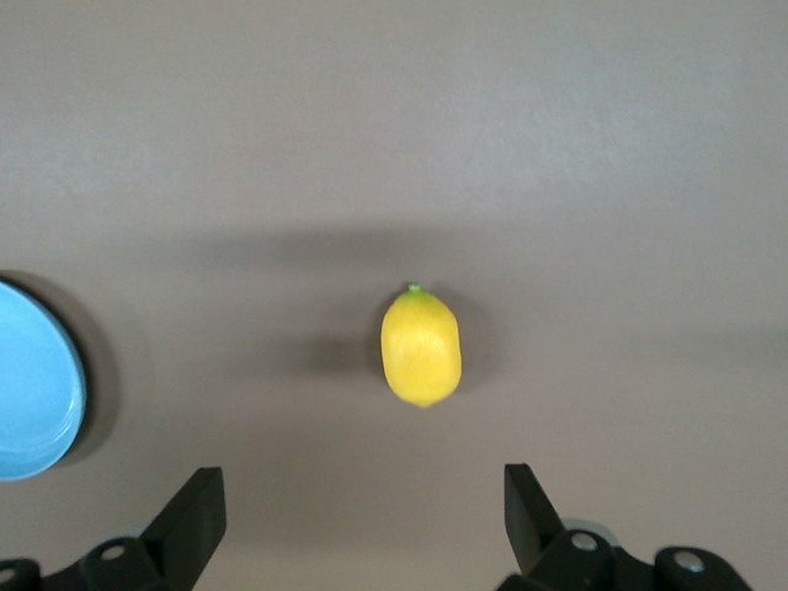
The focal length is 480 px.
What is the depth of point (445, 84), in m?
0.345
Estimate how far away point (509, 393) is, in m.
0.392
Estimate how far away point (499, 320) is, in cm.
38.0
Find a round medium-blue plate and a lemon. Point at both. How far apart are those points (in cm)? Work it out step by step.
Round medium-blue plate: at (33, 397), depth ≈ 43.8 cm
Lemon: at (421, 346), depth ≈ 33.6 cm
Difference in the image plane ≈ 35.9 cm
Depth difference = 43.8 − 33.6 = 10.2 cm
Total distance = √(difference in the image plane² + depth difference²) = √(35.9² + 10.2²) = 37.3 cm
